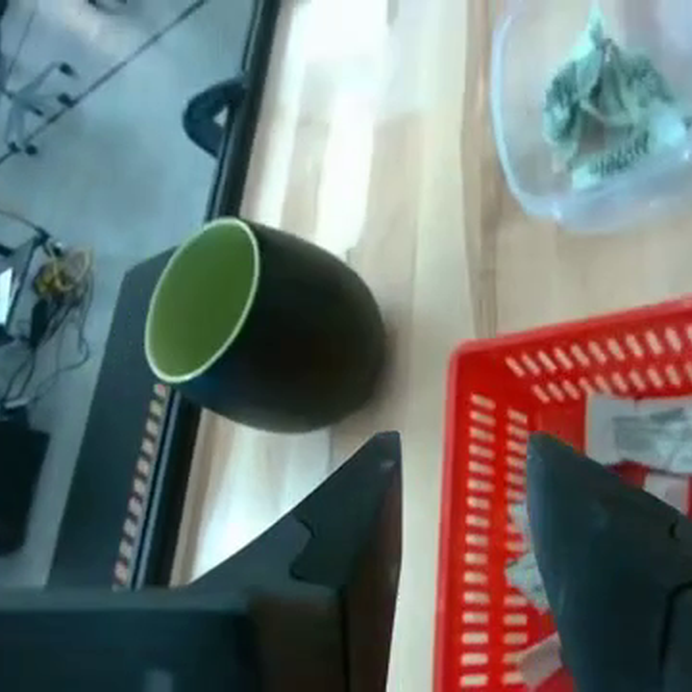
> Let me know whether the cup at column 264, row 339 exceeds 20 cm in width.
No.
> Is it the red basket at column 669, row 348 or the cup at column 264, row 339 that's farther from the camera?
The cup.
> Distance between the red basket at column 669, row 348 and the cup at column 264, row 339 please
0.168 m.
